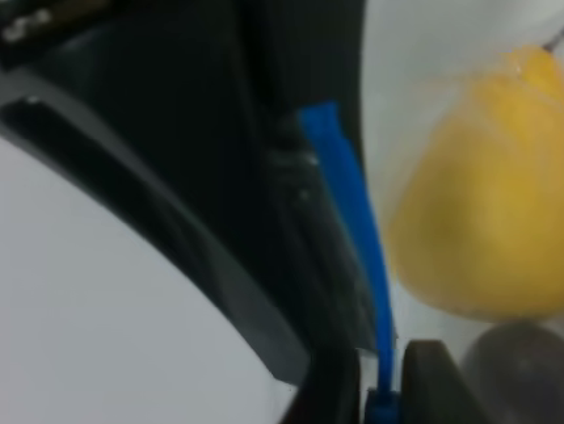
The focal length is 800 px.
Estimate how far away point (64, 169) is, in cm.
12.8
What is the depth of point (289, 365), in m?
0.136
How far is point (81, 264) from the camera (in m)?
0.328
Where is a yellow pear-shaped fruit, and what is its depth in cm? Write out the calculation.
Pixel: (492, 227)
Endpoints: (463, 96), (509, 316)
Span in the image = √((509 − 463)² + (316 − 96)²) = 225 px
Actual span ≈ 6.8 cm
Depth = focal length × actual span ÷ span in the image = 800 × 6.8 ÷ 225 = 24.2 cm
